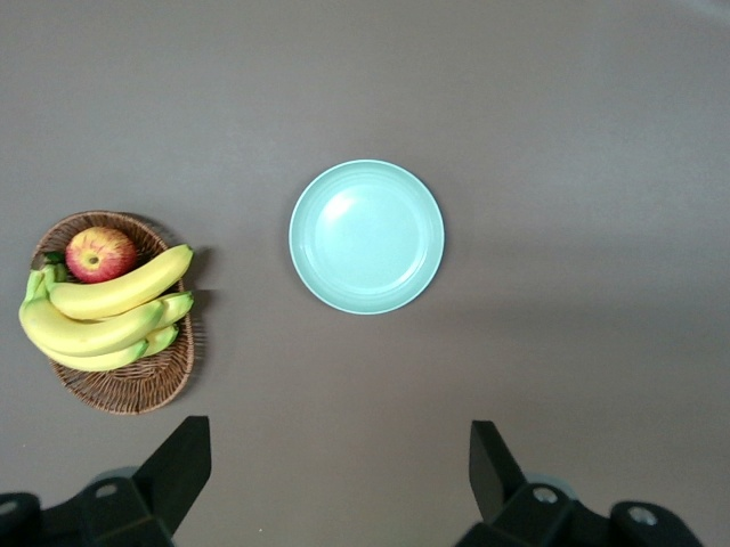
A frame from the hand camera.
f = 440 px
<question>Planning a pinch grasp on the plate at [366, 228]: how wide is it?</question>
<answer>The plate at [366, 228] is approximately 198 mm in width.</answer>
